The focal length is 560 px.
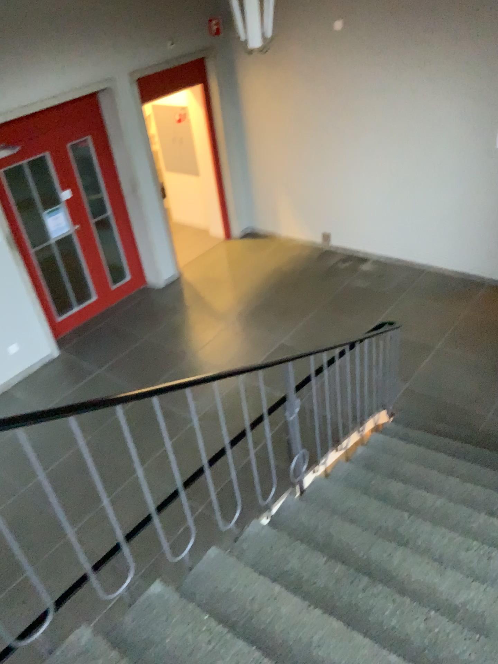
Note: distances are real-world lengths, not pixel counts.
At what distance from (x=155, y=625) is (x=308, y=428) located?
8.33 feet

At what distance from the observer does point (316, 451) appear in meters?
4.02

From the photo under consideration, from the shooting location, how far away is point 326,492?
3092 millimetres

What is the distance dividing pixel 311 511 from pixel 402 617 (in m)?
0.80

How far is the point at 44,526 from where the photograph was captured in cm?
388

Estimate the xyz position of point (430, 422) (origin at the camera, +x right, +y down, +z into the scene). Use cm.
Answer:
(146, 78, 443)

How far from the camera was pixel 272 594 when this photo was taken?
2125mm

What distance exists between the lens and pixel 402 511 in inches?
119

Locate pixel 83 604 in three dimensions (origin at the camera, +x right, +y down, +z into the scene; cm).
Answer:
(-85, 145, 288)

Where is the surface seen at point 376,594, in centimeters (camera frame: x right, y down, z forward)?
(52, 110, 227)

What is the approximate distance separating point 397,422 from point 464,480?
959 mm

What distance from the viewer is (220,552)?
2.39m

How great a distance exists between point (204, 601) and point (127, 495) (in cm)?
213

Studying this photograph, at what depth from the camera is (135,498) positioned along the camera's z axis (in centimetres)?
418

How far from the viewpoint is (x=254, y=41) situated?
4.18 metres

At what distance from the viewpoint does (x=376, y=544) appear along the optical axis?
266cm
